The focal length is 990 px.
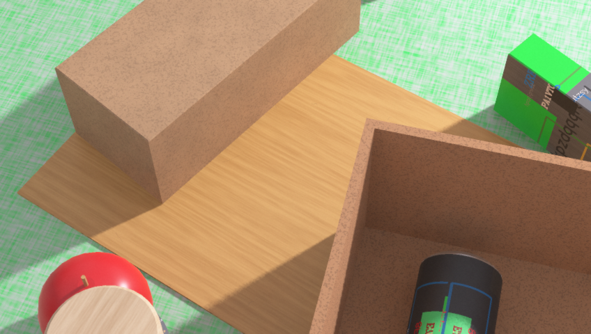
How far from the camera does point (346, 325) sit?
2.112 feet

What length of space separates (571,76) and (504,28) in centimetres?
12.7

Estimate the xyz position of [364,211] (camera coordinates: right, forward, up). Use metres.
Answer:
(0.045, 0.645, -0.029)

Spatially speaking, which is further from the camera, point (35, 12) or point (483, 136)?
point (35, 12)

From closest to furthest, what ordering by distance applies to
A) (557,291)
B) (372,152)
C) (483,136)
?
(372,152), (557,291), (483,136)

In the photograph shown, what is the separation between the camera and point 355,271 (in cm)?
66.6

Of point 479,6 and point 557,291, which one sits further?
point 479,6

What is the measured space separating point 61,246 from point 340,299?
21.0 centimetres

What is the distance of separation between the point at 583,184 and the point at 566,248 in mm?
76

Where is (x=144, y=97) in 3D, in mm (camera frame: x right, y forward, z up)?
(-100, 655, 46)

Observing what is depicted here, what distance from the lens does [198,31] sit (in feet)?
2.251

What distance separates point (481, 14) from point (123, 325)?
43.6 centimetres

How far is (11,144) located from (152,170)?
5.22 inches

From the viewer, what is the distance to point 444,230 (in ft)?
2.173

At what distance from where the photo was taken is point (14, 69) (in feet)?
2.532

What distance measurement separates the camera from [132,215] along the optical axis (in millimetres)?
695

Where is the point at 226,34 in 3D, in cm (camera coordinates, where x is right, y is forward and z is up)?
(-4.8, 68.4, 9.2)

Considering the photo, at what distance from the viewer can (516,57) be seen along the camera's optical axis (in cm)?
68.5

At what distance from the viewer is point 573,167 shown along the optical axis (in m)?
0.570

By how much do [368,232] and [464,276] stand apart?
9.7 cm

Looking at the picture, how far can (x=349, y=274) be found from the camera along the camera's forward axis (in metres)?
0.630

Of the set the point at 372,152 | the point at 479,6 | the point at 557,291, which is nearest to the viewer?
the point at 372,152
